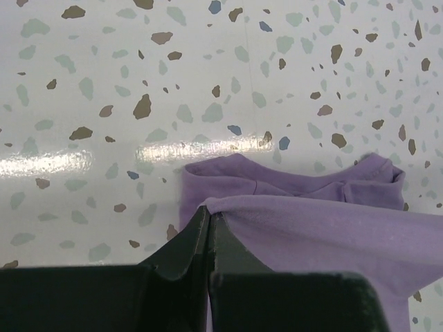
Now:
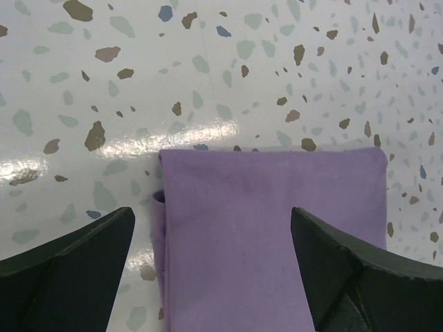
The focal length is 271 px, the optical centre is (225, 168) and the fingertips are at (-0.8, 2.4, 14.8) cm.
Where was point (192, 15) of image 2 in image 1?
[238, 10]
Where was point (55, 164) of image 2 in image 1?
[106, 126]
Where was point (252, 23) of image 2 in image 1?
[293, 21]
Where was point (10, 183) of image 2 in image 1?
[70, 137]
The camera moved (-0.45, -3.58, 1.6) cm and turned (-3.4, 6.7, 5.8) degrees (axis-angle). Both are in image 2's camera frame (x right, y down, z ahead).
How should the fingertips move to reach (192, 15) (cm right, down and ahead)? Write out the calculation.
Same point in image 1: (238, 10)
Lens distortion: small
Corrected for the turn = (238, 10) rotated by (3.4, -6.7, -5.8) degrees = (189, -12)
Shift in y = -12 − 15 = -27 px
Pixels from centre = -12 − 168 = -180 px
Depth = (focal length × move down − pixels from centre × move ahead) / shift = (271 × (-3.58) − (-180) × 1.6) / (-27) = (-970.18 − (-288)) / (-27) = -682.18 / (-27) = 25.3 cm
Right of the camera ≈ -3.2 cm
Down from the camera ≈ -14.4 cm
From the fingertips = (right, down, depth) − fingertips = (-3.2, -14.4, 25.3) − (-0.8, 2.4, 14.8) = (-2.4, -16.8, 10.5) cm
If I closed now, would that point be between the fingertips? no
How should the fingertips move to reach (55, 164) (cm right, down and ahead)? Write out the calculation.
Same point in image 1: (106, 126)
Lens distortion: small
Corrected for the turn = (106, 126) rotated by (3.4, -6.7, -5.8) degrees = (60, 121)
Shift in y = 121 − 164 = -43 px
Pixels from centre = 121 − 168 = -47 px
Depth = (focal length × move down − pixels from centre × move ahead) / shift = (271 × (-3.58) − (-47) × 1.6) / (-43) = (-970.18 − (-75.2)) / (-43) = -894.98 / (-43) = 20.8 cm
Right of the camera ≈ -13.3 cm
Down from the camera ≈ -0.3 cm
From the fingertips = (right, down, depth) − fingertips = (-13.3, -0.3, 20.8) − (-0.8, 2.4, 14.8) = (-12.5, -2.7, 6.0) cm
If I closed now, would that point be between the fingertips? no
